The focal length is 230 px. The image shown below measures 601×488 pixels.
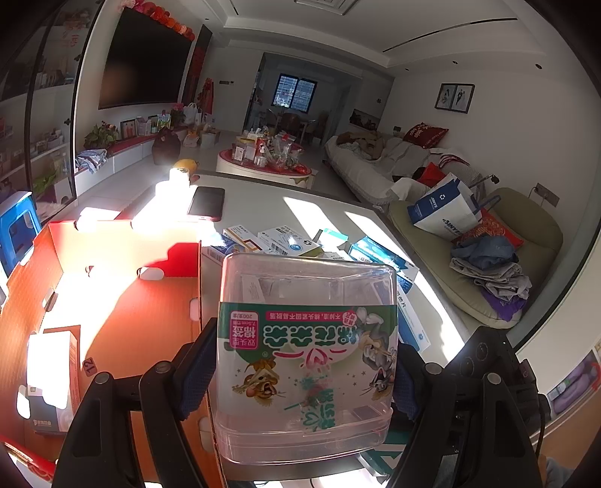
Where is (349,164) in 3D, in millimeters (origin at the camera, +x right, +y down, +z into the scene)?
(655, -1186, 2663)

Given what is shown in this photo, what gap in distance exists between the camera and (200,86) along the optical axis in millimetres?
3228

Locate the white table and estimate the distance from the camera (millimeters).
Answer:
(263,210), 558 millimeters

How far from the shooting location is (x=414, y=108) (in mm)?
2698

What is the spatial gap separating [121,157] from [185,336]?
7.933ft

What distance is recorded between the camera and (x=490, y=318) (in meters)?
0.616

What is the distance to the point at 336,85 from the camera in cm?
462.9

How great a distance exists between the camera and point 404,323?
0.308m

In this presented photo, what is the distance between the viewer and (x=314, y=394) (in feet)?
0.239

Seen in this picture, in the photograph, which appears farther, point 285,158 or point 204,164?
point 204,164

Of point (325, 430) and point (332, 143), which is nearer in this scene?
point (325, 430)

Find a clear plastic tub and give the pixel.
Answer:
(306,357)

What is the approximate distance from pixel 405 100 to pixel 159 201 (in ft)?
13.799

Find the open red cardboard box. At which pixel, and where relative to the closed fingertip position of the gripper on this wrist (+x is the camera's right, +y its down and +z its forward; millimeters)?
[124, 300], offset (-231, 21, 112)

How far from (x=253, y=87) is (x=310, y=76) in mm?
1568

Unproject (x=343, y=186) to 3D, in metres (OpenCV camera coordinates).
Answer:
(0.628, -0.971, 2.951)

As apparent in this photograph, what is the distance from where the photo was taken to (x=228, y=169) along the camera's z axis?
1.521 metres

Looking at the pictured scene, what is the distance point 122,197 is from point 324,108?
18.283 feet

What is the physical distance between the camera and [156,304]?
0.259 m

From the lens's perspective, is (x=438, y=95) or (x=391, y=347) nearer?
(x=391, y=347)
